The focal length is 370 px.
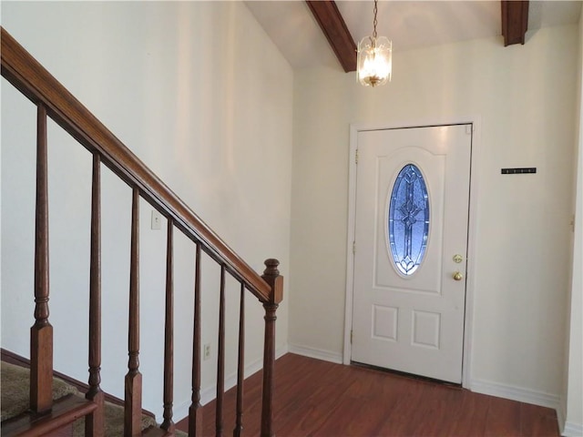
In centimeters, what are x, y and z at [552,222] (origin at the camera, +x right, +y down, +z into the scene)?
(189, 3, 269)

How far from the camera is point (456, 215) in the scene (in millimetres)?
2982

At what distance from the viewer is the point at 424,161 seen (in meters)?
3.09

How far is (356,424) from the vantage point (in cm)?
245

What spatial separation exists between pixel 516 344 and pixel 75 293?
9.79 feet

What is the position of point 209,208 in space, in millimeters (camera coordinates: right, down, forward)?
(-585, -74, 2643)

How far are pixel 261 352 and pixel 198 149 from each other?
190 cm

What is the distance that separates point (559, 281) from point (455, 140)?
1.28 m

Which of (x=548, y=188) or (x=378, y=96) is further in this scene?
(x=378, y=96)

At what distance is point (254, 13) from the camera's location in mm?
3027

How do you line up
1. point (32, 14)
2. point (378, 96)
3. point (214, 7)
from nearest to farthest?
point (32, 14)
point (214, 7)
point (378, 96)

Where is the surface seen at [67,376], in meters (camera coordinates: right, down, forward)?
(-0.96, 0.68, 1.60)

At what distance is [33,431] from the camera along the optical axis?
0.78m

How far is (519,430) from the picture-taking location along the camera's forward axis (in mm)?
2420

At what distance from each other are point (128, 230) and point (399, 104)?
2382mm

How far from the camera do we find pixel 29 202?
5.17 feet

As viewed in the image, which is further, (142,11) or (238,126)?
(238,126)

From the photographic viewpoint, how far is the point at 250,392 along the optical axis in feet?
9.39

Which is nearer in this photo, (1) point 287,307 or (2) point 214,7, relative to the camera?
(2) point 214,7

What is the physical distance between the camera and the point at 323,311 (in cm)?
354

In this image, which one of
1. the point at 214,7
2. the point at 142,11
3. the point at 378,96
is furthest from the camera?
the point at 378,96

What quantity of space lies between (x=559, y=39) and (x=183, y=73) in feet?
8.70

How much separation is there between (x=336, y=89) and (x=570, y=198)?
80.3 inches
